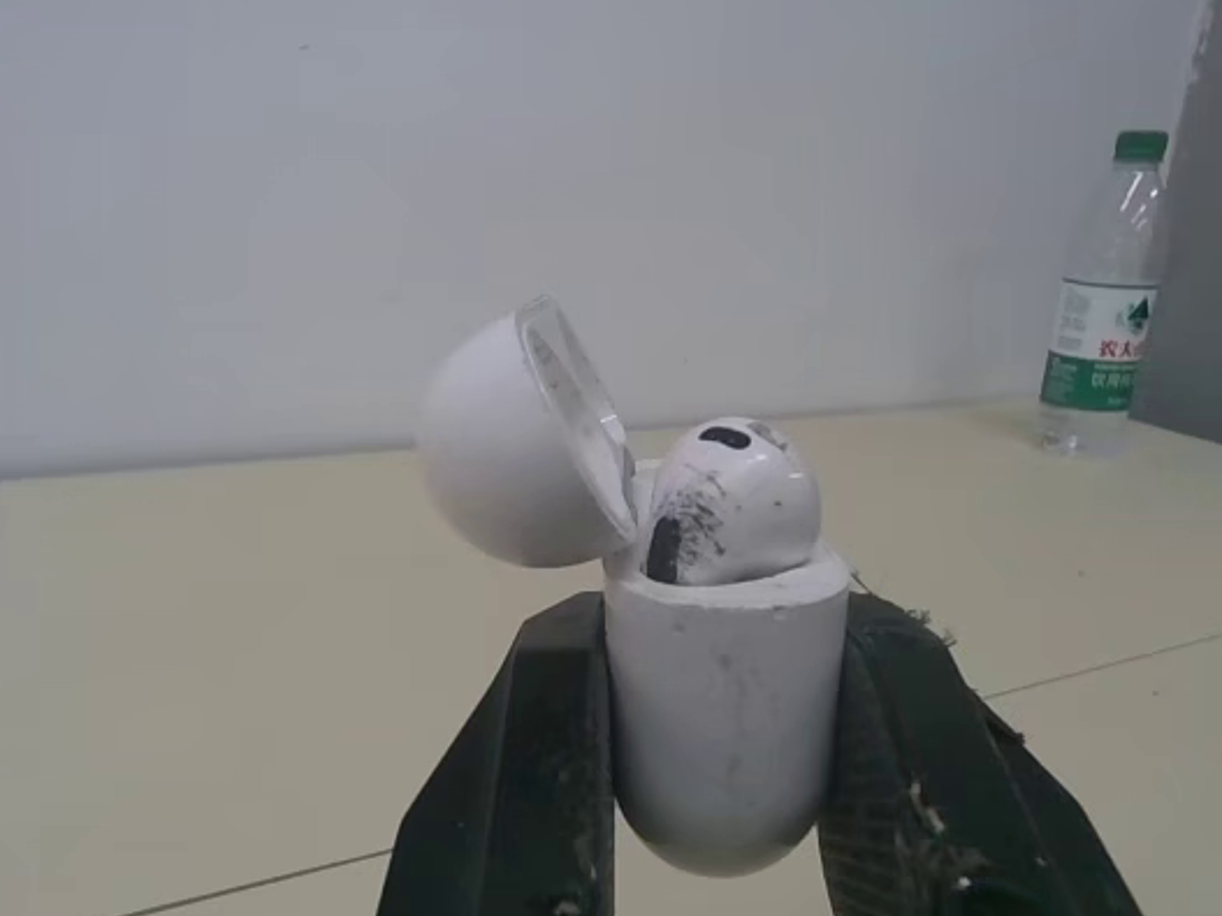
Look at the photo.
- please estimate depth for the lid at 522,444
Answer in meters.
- 0.066 meters
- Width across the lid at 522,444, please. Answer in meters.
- 0.017 meters
